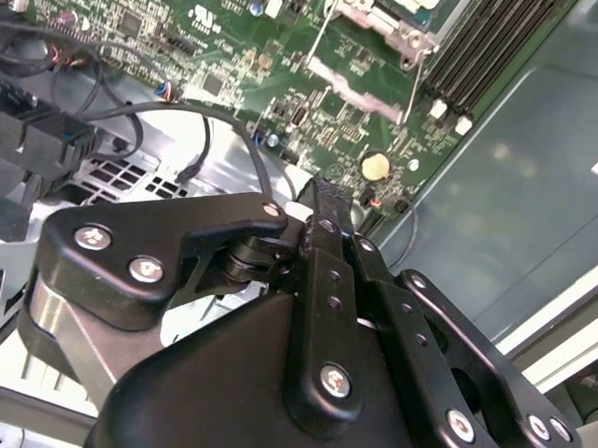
What distance separates pixel x=141, y=161 from the camera?
283 mm
pixel x=292, y=260 vs pixel x=301, y=281, which is further away
Pixel x=292, y=260
How much distance separates the camera from pixel x=267, y=301?
83 mm
Quick check: how far is pixel x=267, y=301 from pixel x=55, y=169?
169 mm
Of pixel x=584, y=275 and pixel x=299, y=70, which sits deeper in the scene?
Pixel x=299, y=70
Next, the distance between pixel x=301, y=281 and pixel x=292, y=260.
25 mm
Checking: how far is pixel x=55, y=169 from my camera right now?
193 mm
